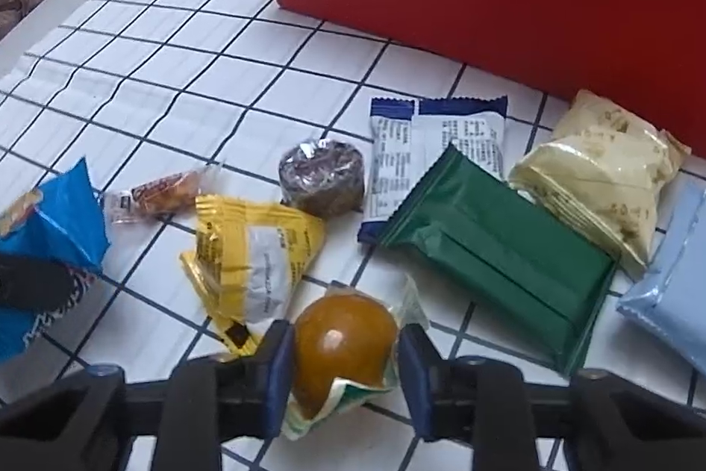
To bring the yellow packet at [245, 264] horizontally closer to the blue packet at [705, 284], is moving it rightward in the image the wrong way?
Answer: No
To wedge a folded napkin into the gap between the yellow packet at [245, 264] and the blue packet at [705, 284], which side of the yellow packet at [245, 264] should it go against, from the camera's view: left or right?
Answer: Right
